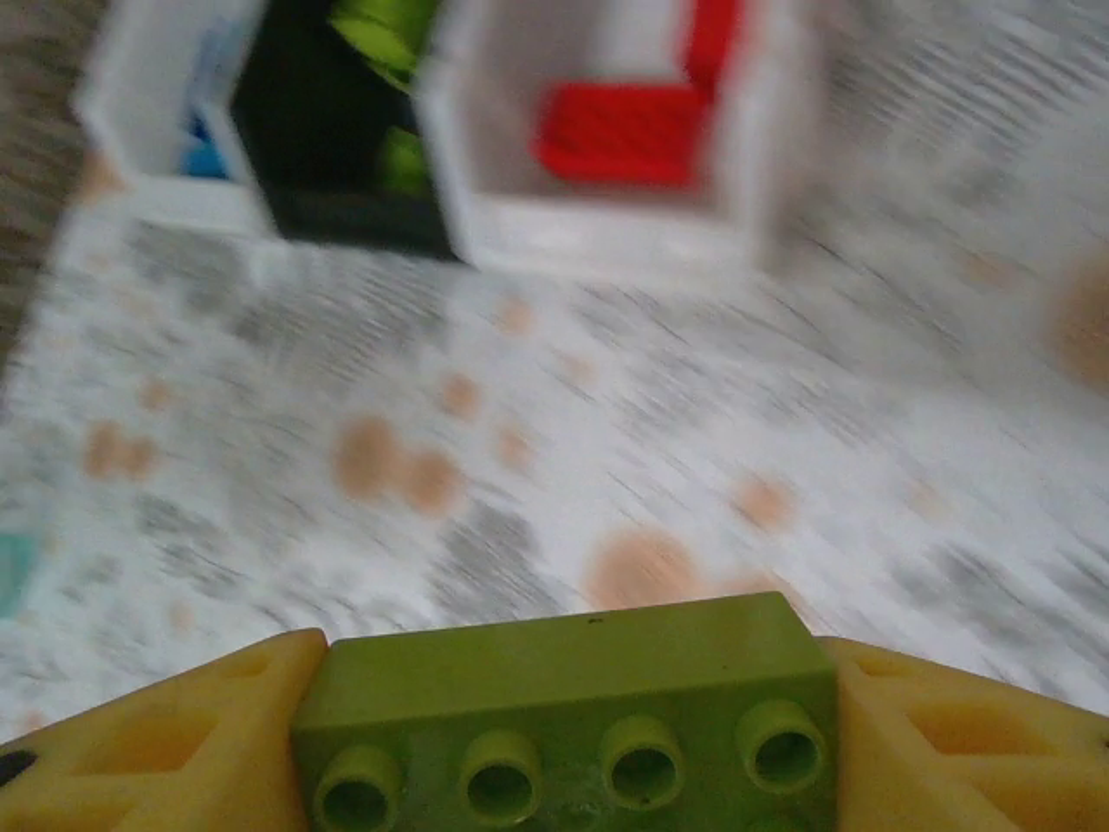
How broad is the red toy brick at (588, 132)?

roughly 1.5 inches

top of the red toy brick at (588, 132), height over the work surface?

roughly 1.1 inches

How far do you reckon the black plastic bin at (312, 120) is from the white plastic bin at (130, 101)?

roughly 5.0 inches

